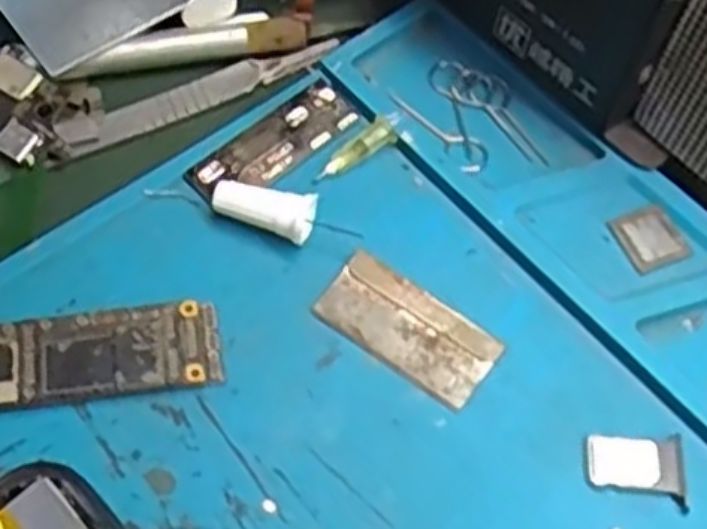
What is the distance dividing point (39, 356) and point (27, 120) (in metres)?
0.062

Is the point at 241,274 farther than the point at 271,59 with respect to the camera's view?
No

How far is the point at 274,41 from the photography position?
0.263 meters

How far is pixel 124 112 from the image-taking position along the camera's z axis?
25.3 cm

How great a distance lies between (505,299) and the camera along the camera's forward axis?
0.233 meters

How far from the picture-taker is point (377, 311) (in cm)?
22.9

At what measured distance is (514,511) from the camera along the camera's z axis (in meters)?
0.210

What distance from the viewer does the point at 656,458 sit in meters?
0.216

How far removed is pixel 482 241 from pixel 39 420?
0.345 ft

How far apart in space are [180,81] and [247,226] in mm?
48

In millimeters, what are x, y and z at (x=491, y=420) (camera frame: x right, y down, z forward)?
(28, 32, 219)

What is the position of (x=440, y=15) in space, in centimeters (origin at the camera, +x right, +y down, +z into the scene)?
(2.2, -6.4, 26.6)

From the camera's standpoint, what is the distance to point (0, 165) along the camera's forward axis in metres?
0.242

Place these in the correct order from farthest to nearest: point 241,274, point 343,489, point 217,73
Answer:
1. point 217,73
2. point 241,274
3. point 343,489

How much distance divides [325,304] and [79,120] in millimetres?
77

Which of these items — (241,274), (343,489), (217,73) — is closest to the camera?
(343,489)

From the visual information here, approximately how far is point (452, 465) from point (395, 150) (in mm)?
77

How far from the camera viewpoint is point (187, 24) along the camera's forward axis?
0.260 metres

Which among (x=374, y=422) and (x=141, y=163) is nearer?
(x=374, y=422)

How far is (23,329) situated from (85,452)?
3.0cm

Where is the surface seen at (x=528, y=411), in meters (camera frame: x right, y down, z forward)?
(0.036, 0.030, 0.220)

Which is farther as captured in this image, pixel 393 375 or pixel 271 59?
pixel 271 59

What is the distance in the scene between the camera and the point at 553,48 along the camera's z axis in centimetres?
24.4
